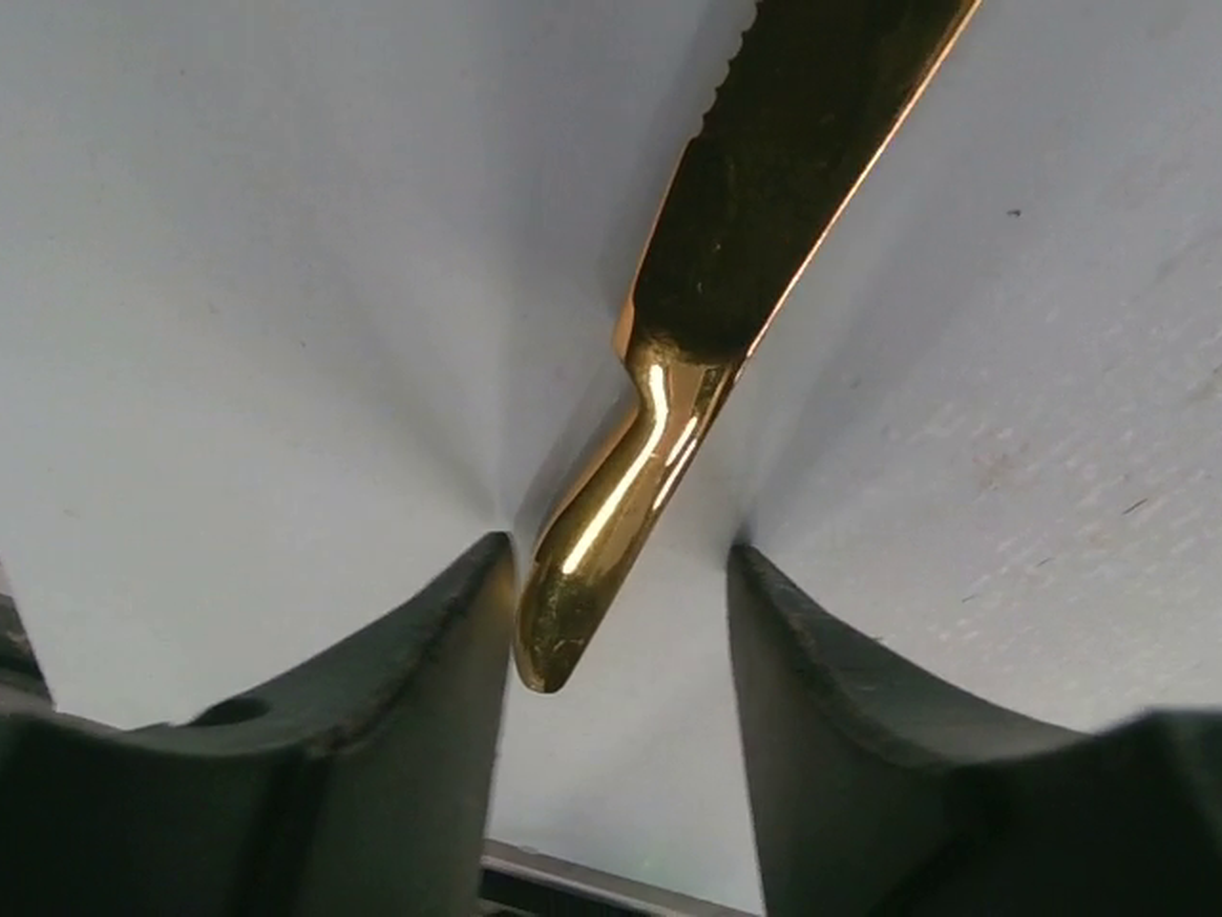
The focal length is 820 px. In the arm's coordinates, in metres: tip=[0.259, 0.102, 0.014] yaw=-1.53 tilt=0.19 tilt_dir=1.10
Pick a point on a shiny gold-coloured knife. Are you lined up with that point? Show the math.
Shiny gold-coloured knife: at (837, 62)
Spot straight below the gripper: (616, 559)
Gap right in the picture ≈ 0.025 m
Gap up in the picture ≈ 0.088 m
Picture right, in the arm's axes = (cos(yaw), sin(yaw)) = (cos(-1.53), sin(-1.53)) = (0.041, -0.999)
Picture up, in the arm's axes = (-sin(yaw), cos(yaw)) = (0.999, 0.041)
Move = gap right × picture right + gap up × picture up = 0.025 × (0.041, -0.999) + 0.088 × (0.999, 0.041) = (0.089, -0.021) m
New position = tip + move = (0.259, 0.102) + (0.089, -0.021) = (0.348, 0.081) m
Length of the move = √(0.089² + (-0.021)²) = 0.091 m
Lined up (within 0.02 m)? 0.091 ≥ 0.02, so no
